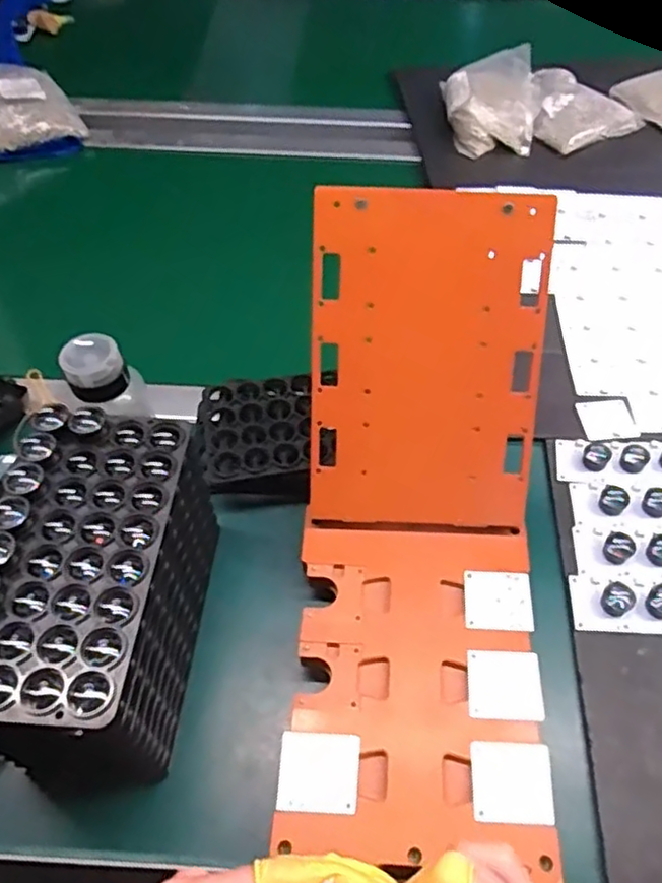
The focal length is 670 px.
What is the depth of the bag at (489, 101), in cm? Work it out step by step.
Edge pixels: (524, 43), (524, 156)
Real span ≈ 14.9 cm
Span in pixels = 156 − 43 = 113 px
Depth = focal length × real span ÷ span in pixels = 670 × 14.9 ÷ 113 = 88.3 cm
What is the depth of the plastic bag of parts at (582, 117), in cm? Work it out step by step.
Edge pixels: (534, 72), (633, 133)
Real span ≈ 15.3 cm
Span in pixels = √((633 − 534)² + (133 − 72)²) = 116 px
Depth = focal length × real span ÷ span in pixels = 670 × 15.3 ÷ 116 = 88.4 cm
